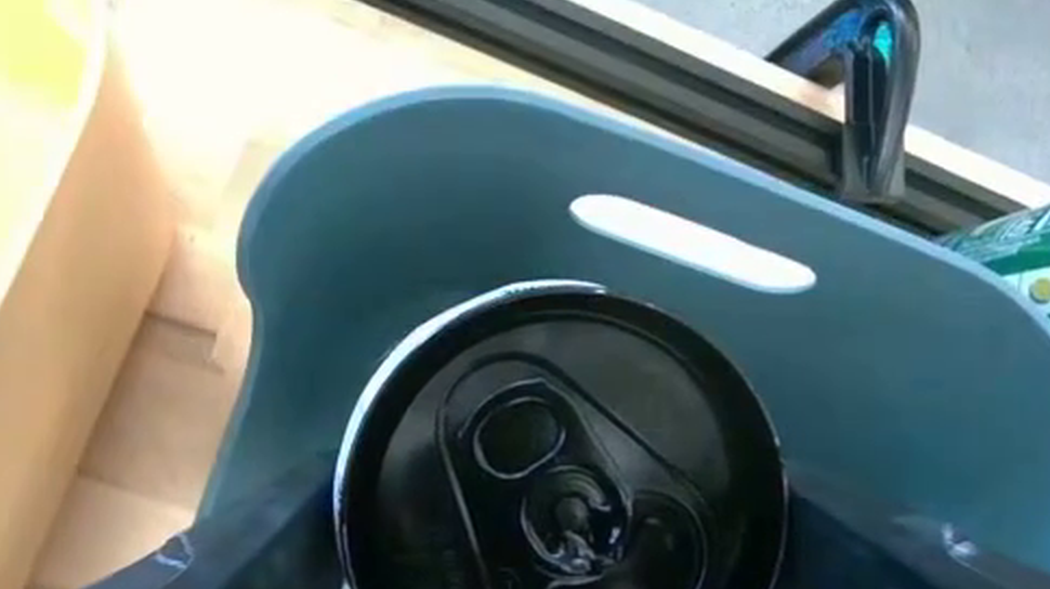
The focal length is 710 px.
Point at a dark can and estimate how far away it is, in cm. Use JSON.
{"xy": [563, 490], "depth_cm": 8.8}
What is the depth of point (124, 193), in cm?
14.7
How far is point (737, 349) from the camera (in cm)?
20.1
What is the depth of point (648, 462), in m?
0.089
